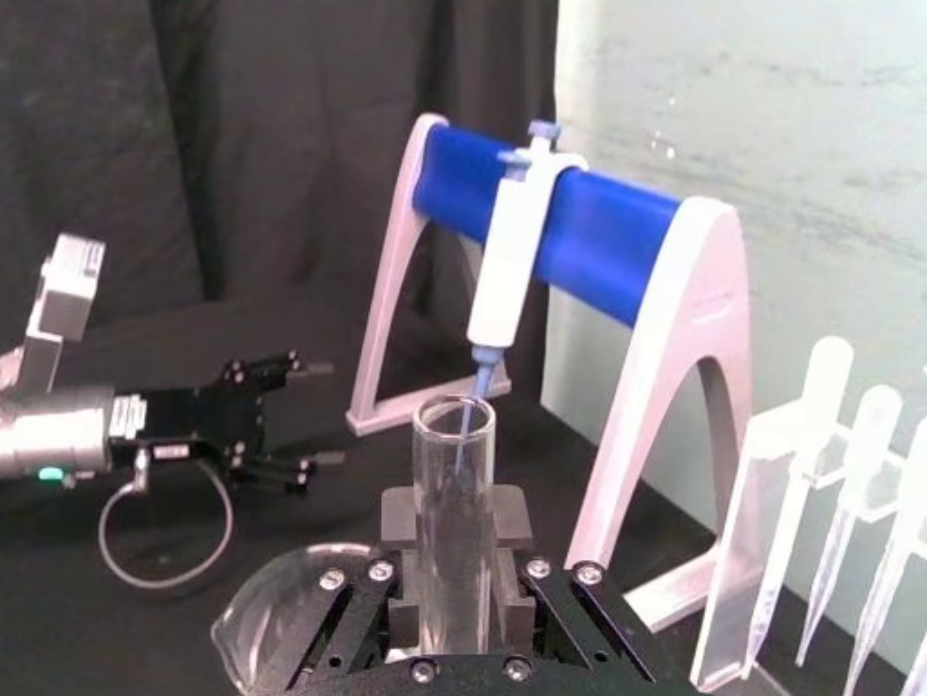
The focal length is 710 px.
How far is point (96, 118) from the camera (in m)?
0.759
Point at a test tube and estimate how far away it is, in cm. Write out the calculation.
Pixel: (449, 451)
Edge pixels: (416, 525), (492, 525)
Apparent span = 492 - 416 = 76 px
True span: about 1.5 cm
Depth = focal length * true span / apparent span = 710 * 1.5 / 76 = 14.0 cm
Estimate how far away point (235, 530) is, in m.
0.529
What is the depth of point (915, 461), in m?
0.275
